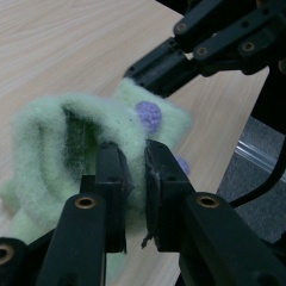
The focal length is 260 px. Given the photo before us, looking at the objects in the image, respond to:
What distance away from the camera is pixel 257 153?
130.0cm

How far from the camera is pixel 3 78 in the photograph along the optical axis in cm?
22.0

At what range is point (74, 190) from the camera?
0.388 ft

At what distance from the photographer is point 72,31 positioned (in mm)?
293

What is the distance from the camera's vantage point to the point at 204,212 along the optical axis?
0.066 metres

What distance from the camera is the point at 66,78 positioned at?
0.801 feet

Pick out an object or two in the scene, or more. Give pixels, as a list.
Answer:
- green fabric (95, 135)

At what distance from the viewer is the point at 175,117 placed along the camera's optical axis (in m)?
0.125

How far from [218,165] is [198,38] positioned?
0.116 metres

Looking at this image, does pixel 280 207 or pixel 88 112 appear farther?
pixel 280 207

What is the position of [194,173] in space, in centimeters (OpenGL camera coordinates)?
(4.3, -2.6, -22.6)

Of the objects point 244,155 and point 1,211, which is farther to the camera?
point 244,155

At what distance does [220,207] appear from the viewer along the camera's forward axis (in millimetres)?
68

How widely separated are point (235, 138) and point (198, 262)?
8.54 inches

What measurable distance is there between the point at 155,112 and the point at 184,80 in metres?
0.054

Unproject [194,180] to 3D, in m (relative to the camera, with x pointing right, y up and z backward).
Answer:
(0.042, -0.031, -0.221)

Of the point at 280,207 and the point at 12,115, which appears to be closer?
the point at 12,115

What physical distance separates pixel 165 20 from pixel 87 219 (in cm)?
37.2
